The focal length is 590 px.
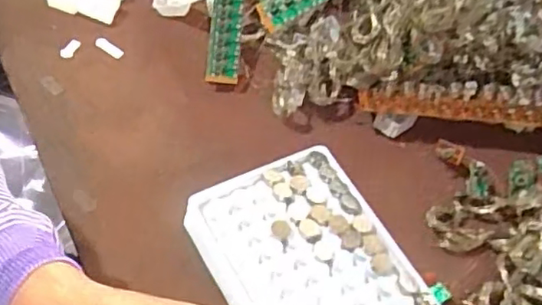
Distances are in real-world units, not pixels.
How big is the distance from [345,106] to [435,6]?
0.08 m

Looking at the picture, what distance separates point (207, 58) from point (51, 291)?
0.24 m

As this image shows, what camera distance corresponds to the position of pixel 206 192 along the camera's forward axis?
347mm

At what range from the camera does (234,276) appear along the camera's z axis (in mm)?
327

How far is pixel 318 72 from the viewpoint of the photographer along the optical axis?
0.42 metres

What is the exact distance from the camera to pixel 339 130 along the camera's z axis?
0.43 m

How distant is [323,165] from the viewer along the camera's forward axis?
37.0cm

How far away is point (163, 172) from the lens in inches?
15.07

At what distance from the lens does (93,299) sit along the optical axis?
228 mm

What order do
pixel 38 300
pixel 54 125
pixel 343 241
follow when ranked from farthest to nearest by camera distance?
pixel 54 125
pixel 343 241
pixel 38 300

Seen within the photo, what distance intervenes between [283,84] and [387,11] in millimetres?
80

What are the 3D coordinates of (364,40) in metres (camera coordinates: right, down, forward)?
(0.057, -0.071, 0.417)

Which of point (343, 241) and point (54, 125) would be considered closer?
point (343, 241)

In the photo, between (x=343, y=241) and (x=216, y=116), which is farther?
(x=216, y=116)

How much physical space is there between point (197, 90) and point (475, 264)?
20.9 centimetres

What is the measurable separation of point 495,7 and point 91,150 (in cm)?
28.9

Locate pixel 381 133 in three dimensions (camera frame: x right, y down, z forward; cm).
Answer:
(7.0, -1.1, 42.2)

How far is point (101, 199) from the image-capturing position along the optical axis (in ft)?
1.20

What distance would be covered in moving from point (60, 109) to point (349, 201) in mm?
208

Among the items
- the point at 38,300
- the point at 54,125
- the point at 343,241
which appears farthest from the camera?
the point at 54,125

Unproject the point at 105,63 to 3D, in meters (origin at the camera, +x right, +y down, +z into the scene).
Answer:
(-0.124, -0.065, 0.430)

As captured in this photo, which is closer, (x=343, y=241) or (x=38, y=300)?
(x=38, y=300)

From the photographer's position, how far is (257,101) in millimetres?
424
